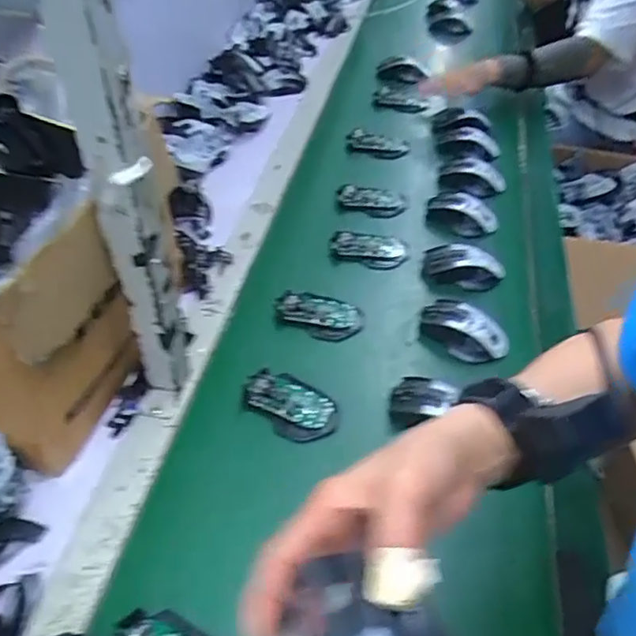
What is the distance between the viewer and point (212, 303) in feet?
2.613

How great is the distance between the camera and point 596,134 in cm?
144.1

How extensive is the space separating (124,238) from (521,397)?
361 millimetres

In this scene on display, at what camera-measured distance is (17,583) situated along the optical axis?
1.709 feet

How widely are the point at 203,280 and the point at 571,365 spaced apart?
1.818 feet

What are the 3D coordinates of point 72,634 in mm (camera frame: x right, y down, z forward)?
(-210, 270, 501)

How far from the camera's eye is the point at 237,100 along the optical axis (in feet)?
3.806

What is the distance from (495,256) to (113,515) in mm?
616

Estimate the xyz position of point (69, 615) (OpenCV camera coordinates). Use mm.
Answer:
(-218, 261, 516)

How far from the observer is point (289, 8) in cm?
153.6

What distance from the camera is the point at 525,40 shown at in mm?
1537

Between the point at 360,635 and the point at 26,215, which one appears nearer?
the point at 360,635

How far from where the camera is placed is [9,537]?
0.557 m

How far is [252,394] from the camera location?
0.680 m

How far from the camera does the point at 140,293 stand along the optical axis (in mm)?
580

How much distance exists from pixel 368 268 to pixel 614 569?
18.98 inches

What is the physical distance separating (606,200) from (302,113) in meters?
0.675

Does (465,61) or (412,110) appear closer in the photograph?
(412,110)

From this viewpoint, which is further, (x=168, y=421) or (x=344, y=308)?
(x=344, y=308)

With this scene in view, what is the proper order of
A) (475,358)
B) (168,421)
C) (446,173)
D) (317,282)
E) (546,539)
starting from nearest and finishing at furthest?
(546,539) < (168,421) < (475,358) < (317,282) < (446,173)

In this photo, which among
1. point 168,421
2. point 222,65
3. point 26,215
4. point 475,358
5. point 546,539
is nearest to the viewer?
point 26,215

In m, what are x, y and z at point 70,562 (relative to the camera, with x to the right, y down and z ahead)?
(-0.232, 0.229, 0.551)

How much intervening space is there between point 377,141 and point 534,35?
75.5 cm
